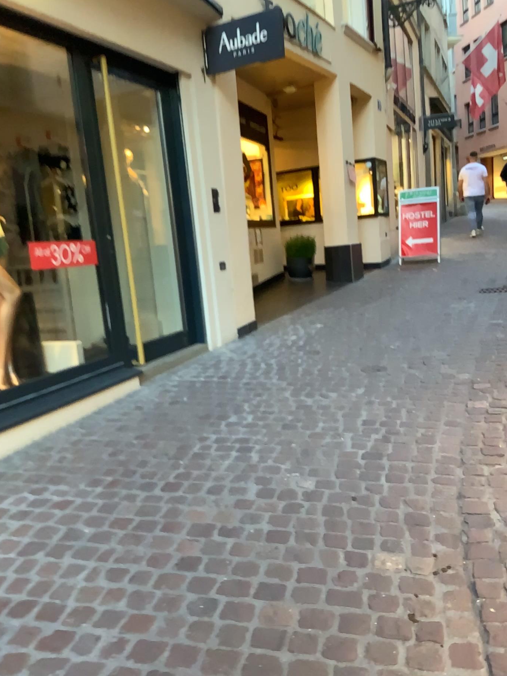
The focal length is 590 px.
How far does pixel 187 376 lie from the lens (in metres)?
4.35

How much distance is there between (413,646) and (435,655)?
0.06 metres

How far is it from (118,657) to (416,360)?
10.4 feet

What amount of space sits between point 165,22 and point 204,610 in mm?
4283

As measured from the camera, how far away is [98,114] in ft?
13.3

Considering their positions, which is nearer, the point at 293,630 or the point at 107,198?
the point at 293,630

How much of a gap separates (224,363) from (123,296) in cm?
95

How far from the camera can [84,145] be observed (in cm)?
410

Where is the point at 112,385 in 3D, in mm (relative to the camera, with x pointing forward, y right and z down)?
(3917, -926, 310)

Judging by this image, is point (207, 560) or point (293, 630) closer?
point (293, 630)

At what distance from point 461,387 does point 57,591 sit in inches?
102

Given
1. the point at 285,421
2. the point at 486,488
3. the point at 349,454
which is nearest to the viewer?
the point at 486,488

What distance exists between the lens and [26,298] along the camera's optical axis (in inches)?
156

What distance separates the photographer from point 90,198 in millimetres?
4138

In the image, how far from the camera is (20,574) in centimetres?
212

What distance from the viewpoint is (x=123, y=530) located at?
7.80ft

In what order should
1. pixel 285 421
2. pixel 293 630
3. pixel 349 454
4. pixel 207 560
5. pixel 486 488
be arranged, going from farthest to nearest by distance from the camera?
pixel 285 421 > pixel 349 454 > pixel 486 488 > pixel 207 560 > pixel 293 630

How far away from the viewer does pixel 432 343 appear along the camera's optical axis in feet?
15.5

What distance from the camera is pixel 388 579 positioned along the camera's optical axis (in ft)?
6.39

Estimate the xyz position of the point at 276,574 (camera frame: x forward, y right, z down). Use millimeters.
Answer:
(2027, 80, 803)

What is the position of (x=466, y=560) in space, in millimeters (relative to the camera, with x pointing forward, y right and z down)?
(2021, 722, 755)

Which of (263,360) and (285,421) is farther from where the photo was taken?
(263,360)

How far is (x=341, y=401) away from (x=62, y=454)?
1621 mm
